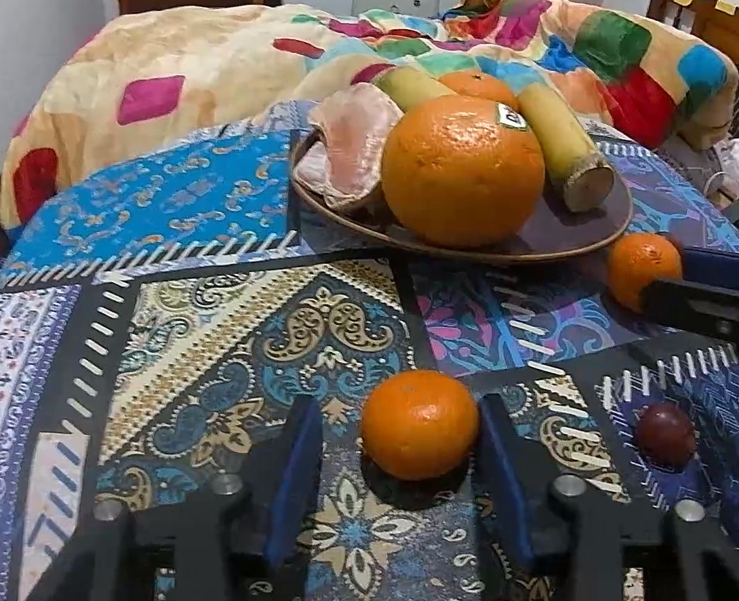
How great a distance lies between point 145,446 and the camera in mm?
122

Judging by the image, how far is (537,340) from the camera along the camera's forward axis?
0.155 m

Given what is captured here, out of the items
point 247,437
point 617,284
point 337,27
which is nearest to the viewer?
point 247,437

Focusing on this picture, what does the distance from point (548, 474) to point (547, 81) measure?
2.048 feet

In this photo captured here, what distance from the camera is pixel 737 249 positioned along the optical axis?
0.674 ft

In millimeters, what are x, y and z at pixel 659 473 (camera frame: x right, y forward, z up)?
(99, 109, -60)

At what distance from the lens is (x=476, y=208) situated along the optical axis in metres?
0.140

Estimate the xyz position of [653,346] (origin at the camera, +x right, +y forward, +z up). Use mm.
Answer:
(122, 149, -20)

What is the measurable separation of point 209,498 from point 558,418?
0.113 meters

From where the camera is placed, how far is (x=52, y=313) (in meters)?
0.163

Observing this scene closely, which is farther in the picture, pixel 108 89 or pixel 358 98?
pixel 108 89

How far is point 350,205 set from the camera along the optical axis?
0.176 meters

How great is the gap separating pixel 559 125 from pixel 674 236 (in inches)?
4.16

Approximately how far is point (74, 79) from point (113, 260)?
53.0 cm

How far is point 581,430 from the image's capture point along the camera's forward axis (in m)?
0.125

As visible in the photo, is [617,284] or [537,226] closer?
[617,284]

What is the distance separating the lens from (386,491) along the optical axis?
4.52 inches

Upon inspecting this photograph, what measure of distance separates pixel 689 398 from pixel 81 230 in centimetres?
32.9

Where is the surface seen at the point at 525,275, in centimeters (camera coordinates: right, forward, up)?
(7.1, 18.1, 1.2)

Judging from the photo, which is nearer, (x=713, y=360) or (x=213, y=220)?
(x=713, y=360)

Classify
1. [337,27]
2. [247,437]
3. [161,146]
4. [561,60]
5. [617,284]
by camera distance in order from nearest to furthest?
[247,437], [617,284], [161,146], [561,60], [337,27]

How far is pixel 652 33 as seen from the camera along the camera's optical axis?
18.67 inches

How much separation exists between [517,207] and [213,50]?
0.586 meters
